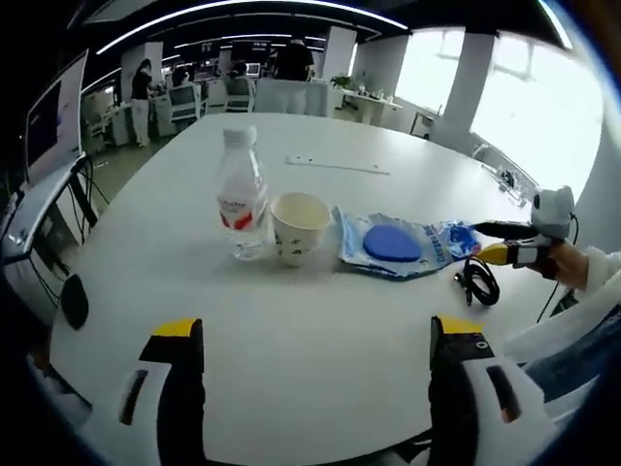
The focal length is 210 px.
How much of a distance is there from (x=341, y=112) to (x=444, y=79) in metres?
2.409

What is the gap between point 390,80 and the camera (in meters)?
3.465

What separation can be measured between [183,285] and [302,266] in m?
0.169

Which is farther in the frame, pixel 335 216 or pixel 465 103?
pixel 465 103

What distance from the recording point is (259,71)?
2456 millimetres

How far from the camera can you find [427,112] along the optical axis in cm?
264.3

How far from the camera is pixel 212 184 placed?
393 millimetres

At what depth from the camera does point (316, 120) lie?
2.845 feet

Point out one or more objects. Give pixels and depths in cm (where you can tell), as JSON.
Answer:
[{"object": "coiled black cable", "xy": [477, 281]}, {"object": "smaller crumpled bright blue packet", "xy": [453, 239], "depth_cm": 36.1}, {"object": "large table", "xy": [320, 321], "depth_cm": 22.8}]

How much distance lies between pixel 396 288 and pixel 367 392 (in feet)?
0.511

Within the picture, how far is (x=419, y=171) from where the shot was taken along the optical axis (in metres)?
0.628

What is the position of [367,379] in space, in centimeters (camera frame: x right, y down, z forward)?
(5.6, 16.5, 18.0)

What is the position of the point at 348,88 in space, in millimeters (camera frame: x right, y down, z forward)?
(568, -2530, 2972)

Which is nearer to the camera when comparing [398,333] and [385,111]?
[398,333]

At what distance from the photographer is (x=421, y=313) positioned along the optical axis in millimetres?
250

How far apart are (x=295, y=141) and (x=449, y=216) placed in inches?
20.40

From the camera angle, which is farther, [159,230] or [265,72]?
[265,72]

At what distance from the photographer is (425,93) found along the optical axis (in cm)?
263.5
